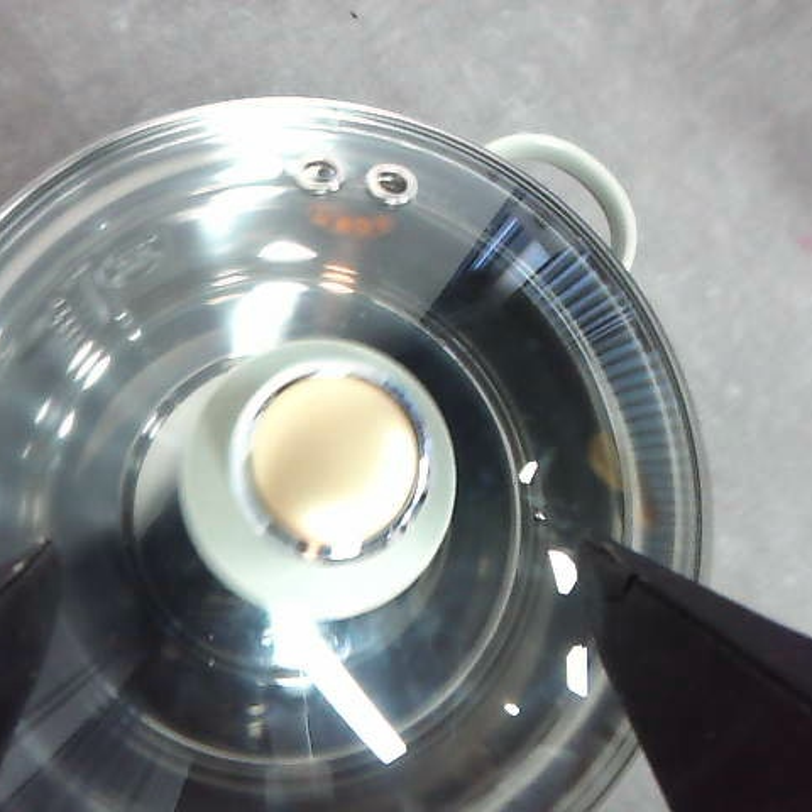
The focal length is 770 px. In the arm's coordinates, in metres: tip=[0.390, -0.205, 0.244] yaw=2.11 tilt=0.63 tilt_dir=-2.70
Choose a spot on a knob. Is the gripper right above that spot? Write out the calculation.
Knob: at (330, 472)
Going straight down, the gripper lands at: (305, 578)
Error right in the image ≈ 0.004 m
Error up in the image ≈ 0.022 m
Image right, in the arm's axes = (cos(yaw), sin(yaw)) = (cos(2.11), sin(2.11)) = (-0.513, 0.858)
Image up, in the arm's axes = (-sin(yaw), cos(yaw)) = (-0.858, -0.513)
Move = error right × image right + error up × image up = 0.004 × (-0.513, 0.858) + 0.022 × (-0.858, -0.513) = (-0.021, -0.008) m
Goal = tip + move = (0.390, -0.205) + (-0.021, -0.008) = (0.369, -0.213) m
Distance to move = √((-0.021)² + (-0.008)²) = 0.022 m
Lined up (within 0.02 m)? 0.022 ≥ 0.02, so no
